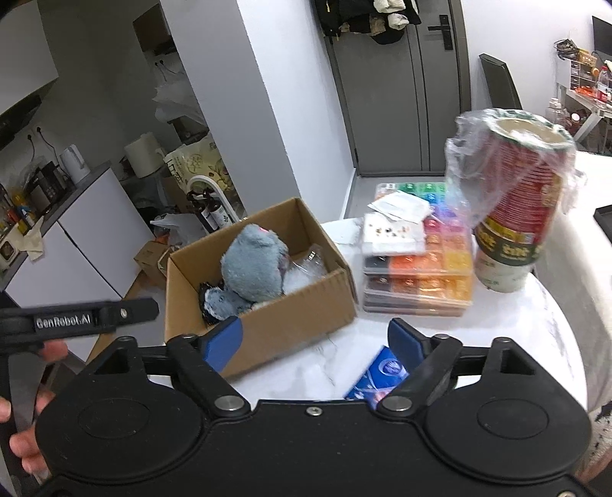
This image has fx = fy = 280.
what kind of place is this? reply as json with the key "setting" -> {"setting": "indoor room with a kitchen area"}
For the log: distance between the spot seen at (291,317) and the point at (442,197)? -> 0.276 metres
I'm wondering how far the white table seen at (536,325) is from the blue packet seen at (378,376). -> 0.210 metres
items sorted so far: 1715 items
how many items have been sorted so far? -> 1715 items have been sorted so far.
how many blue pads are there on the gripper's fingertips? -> there are two blue pads.
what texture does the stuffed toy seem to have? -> it looks soft and fuzzy.
